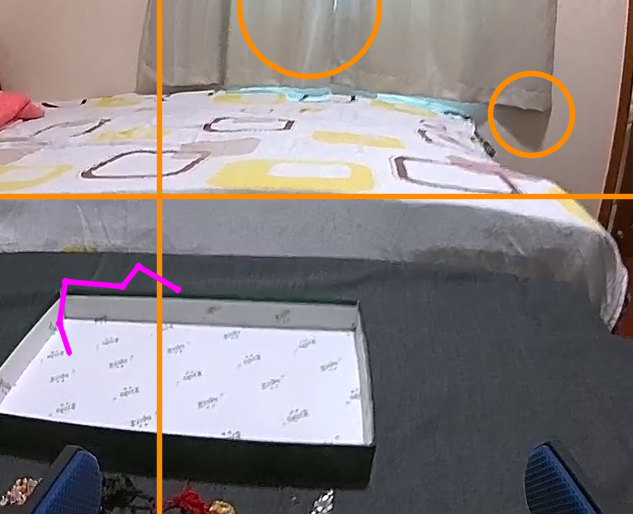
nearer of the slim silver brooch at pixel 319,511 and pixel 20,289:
The slim silver brooch at pixel 319,511
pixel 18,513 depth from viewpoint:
7.4 centimeters
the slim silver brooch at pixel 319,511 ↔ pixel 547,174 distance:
218.3 centimeters
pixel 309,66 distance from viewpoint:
198.4 centimeters
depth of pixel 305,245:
75.6 centimeters
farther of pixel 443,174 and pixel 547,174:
Pixel 547,174
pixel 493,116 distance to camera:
207.1 centimeters
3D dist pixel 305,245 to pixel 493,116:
162.6 centimeters
